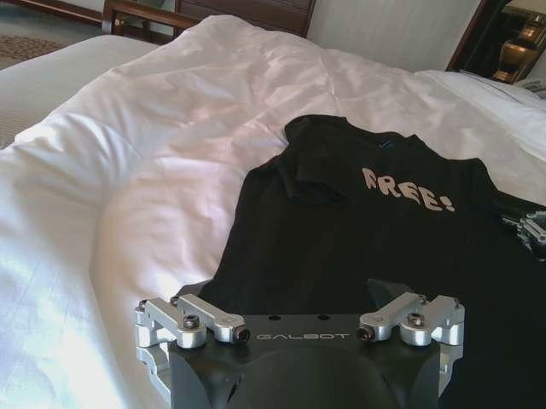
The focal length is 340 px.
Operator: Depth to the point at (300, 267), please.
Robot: Approx. 13.6 inches.
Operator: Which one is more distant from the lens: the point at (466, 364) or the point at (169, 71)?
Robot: The point at (169, 71).
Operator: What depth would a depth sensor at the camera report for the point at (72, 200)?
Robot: Approx. 13.3 inches.
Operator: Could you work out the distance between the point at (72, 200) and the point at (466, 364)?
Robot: Approx. 16.0 inches.
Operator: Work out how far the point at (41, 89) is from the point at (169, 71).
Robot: Approx. 19.0 inches.
